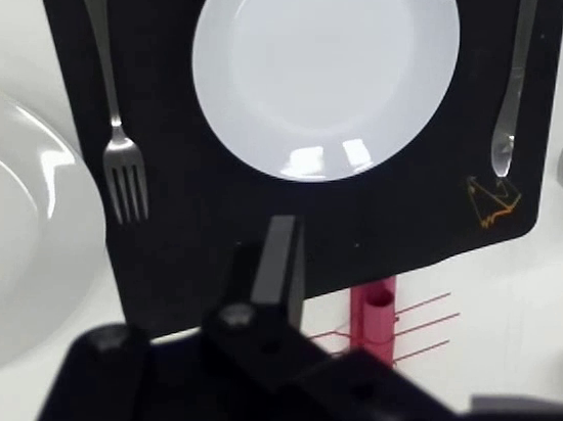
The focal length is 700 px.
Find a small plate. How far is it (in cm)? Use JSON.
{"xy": [326, 48], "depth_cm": 48.2}
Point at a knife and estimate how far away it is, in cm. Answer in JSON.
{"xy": [503, 135], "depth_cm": 58.5}
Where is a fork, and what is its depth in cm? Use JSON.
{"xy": [125, 169], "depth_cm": 47.3}
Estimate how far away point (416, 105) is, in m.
0.523
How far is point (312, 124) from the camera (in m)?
0.505
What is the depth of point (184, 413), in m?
0.110
